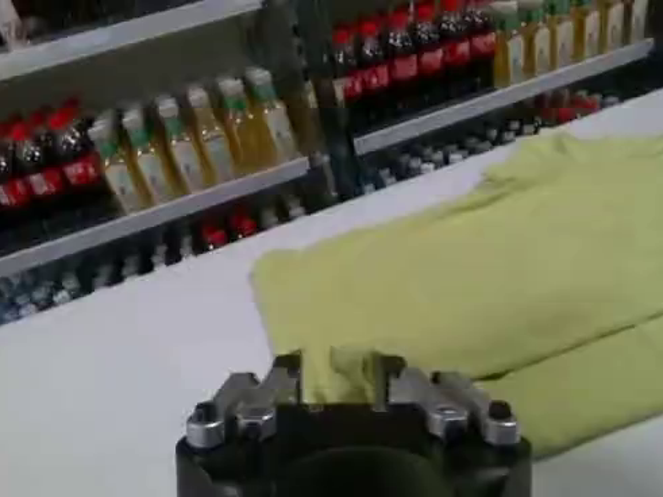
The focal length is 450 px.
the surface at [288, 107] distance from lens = 39 inches
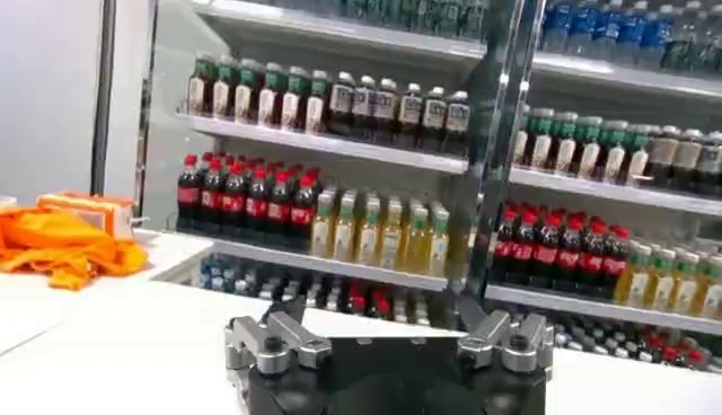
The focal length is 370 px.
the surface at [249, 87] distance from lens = 44 inches
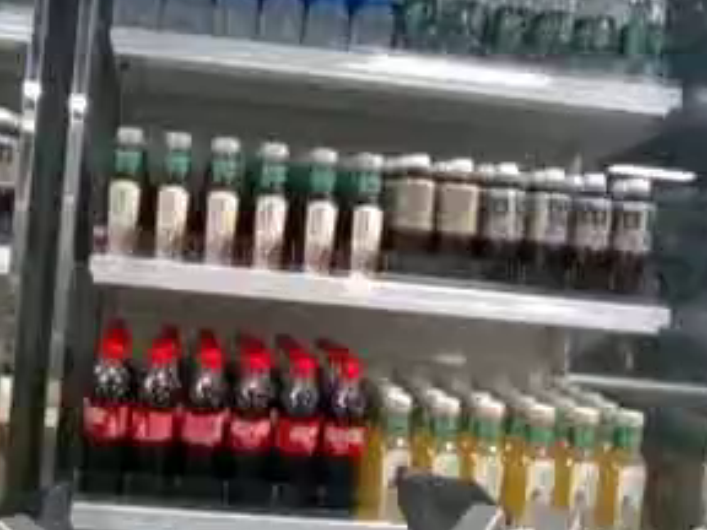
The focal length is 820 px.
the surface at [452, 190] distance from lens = 50 inches
